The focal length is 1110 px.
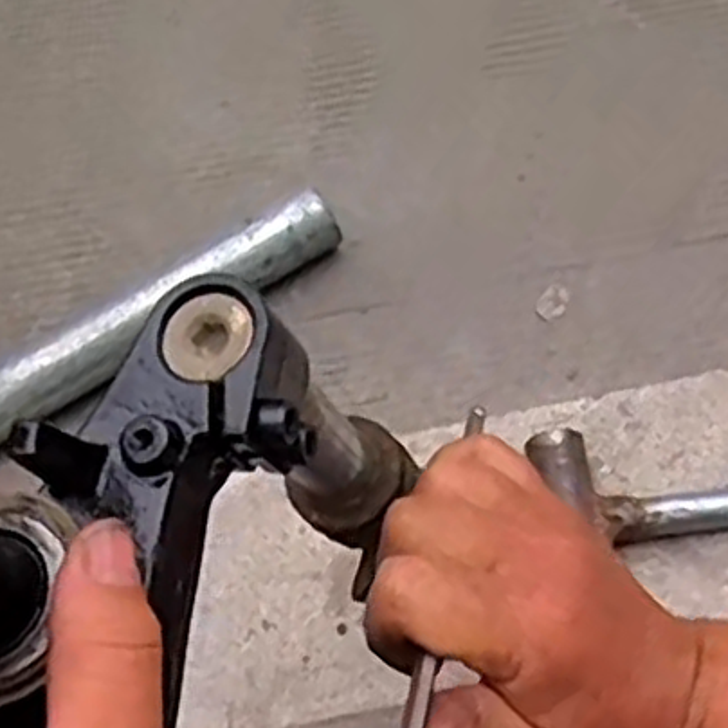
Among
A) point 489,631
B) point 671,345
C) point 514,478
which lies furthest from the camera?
point 671,345

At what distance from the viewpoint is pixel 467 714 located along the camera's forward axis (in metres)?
0.30

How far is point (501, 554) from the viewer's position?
326mm

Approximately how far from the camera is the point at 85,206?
0.73m

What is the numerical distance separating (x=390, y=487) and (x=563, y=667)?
0.357 feet

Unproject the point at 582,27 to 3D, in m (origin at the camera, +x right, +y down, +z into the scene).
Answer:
(0.147, -0.225, 0.741)

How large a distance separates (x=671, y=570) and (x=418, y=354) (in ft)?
0.65

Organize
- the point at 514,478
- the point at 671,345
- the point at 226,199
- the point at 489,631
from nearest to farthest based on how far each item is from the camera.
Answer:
the point at 489,631 < the point at 514,478 < the point at 671,345 < the point at 226,199

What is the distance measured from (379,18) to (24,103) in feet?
0.80

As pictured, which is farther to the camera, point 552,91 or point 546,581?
point 552,91

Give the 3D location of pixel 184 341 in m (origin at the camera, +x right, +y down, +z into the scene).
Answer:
(-0.048, -0.006, 0.304)

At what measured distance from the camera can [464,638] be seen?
0.31 m

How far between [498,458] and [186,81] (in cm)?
49.3

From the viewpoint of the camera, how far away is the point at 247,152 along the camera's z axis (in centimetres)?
74.7

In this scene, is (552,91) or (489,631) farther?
(552,91)

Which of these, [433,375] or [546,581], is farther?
[433,375]

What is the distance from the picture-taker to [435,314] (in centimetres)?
68.6

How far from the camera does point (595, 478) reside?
2.076 ft

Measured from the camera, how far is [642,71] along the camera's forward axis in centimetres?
72.2

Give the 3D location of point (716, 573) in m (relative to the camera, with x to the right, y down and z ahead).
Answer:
(0.198, 0.118, 0.609)

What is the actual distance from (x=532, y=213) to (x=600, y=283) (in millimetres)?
63

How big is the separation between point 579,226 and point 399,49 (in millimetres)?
176

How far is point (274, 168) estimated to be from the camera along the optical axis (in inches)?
29.00
